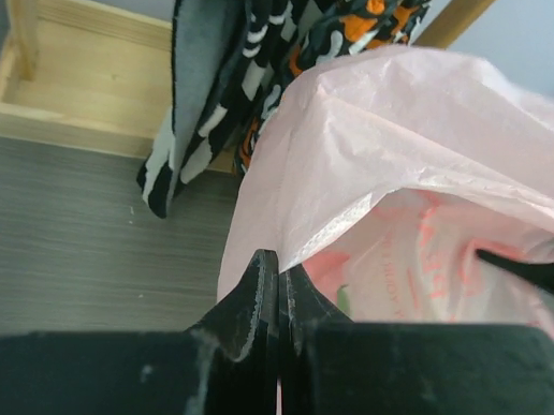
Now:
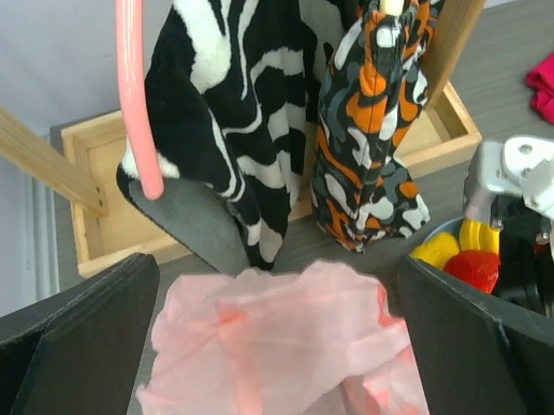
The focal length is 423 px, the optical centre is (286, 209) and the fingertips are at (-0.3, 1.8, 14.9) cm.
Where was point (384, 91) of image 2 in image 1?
[379, 14]
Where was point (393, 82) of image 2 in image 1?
[386, 13]
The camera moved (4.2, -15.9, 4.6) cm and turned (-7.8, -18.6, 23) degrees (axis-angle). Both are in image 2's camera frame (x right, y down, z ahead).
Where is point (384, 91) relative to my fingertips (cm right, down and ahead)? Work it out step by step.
Match in image 1: (379, 14)
Lens distortion: small
Corrected for the turn = (379, 14) rotated by (7.8, 18.6, -23) degrees = (432, -142)
Shift in y = -142 - 91 = -233 px
Pixels from centre = -142 - 209 = -351 px
Depth = (focal length * move down - pixels from centre * move ahead) / shift = (423 * (-15.9) - (-351) * 4.6) / (-233) = (-6725.7 - (-1614.6)) / (-233) = -5111.1 / (-233) = 21.9 cm
Right of the camera = (x - centre x) * depth / focal length = (384 - 286) * 21.9 / 423 = 5.1 cm
Down from the camera = (y - centre y) * depth / focal length = (91 - 209) * 21.9 / 423 = -6.1 cm
Offset = (right, down, depth) - fingertips = (5.1, -6.1, 21.9) - (-0.3, 1.8, 14.9) = (5.4, -7.9, 7.0) cm
Between the fingers? no
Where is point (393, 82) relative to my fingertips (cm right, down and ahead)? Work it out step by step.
Match in image 1: (386, 13)
Lens distortion: small
Corrected for the turn = (386, 13) rotated by (7.8, 18.6, -23) degrees = (440, -149)
Shift in y = -149 - 82 = -231 px
Pixels from centre = -149 - 209 = -358 px
Depth = (focal length * move down - pixels from centre * move ahead) / shift = (423 * (-15.9) - (-358) * 4.6) / (-231) = (-6725.7 - (-1646.8)) / (-231) = -5078.9 / (-231) = 22.0 cm
Right of the camera = (x - centre x) * depth / focal length = (393 - 286) * 22.0 / 423 = 5.6 cm
Down from the camera = (y - centre y) * depth / focal length = (82 - 209) * 22.0 / 423 = -6.6 cm
Offset = (right, down, depth) - fingertips = (5.6, -6.6, 22.0) - (-0.3, 1.8, 14.9) = (5.9, -8.4, 7.1) cm
Between the fingers? no
